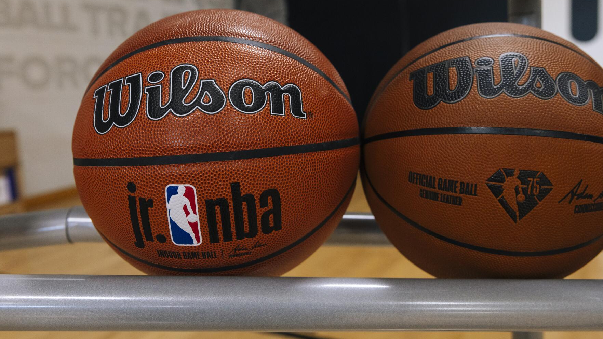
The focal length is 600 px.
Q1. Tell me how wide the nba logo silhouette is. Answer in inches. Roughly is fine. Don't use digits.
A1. One inch.

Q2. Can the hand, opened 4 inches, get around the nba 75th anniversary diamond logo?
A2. Yes.

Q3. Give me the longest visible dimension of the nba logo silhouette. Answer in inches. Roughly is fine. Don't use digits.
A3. Two inches.

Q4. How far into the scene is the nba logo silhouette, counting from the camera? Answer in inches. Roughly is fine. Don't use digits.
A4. Twenty inches.

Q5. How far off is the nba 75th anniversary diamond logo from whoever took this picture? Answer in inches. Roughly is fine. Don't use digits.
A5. Twenty-one inches.

